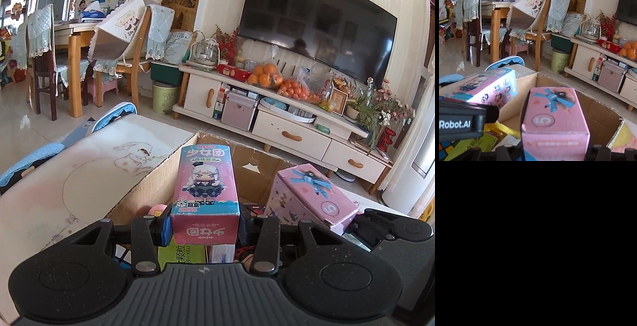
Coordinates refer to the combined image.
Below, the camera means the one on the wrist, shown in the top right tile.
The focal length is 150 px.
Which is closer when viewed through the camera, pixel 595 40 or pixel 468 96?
pixel 468 96

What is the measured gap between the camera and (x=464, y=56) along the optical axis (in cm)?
180.9

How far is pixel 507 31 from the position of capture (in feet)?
5.195

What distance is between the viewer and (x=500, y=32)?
4.849 ft

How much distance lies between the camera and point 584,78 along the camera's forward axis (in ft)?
4.382

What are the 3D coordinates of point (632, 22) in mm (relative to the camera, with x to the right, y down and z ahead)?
(837, -573, 1095)

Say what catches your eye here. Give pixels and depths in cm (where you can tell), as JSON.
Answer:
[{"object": "doll box", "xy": [488, 87], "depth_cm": 17.2}, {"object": "puzzle cube", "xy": [441, 148], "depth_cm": 16.6}, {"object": "cardboard box", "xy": [603, 111]}]

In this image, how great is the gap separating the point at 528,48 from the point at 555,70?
0.565 m

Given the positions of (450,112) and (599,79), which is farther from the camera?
(599,79)

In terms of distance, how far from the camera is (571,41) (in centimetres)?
135.8

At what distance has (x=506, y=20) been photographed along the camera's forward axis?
1462 millimetres

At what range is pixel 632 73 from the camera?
103.7 cm

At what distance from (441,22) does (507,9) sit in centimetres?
179.0

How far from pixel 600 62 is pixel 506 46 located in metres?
1.062

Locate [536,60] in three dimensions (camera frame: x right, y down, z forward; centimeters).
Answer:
(-1.3, -20.7, 154.6)

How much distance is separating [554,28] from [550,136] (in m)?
1.487

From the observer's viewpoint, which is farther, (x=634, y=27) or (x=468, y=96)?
(x=634, y=27)

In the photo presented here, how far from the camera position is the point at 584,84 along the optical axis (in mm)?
1410
